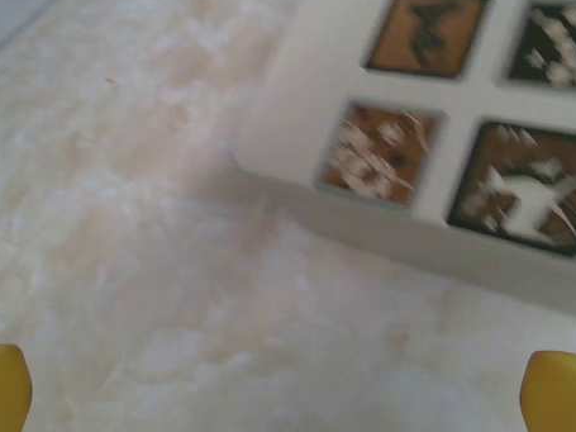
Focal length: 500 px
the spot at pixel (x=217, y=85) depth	0.339 m
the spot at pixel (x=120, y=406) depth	0.279 m
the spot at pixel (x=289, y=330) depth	0.256 m
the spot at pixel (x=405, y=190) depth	0.167 m
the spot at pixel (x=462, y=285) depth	0.231 m
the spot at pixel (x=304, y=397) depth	0.241 m
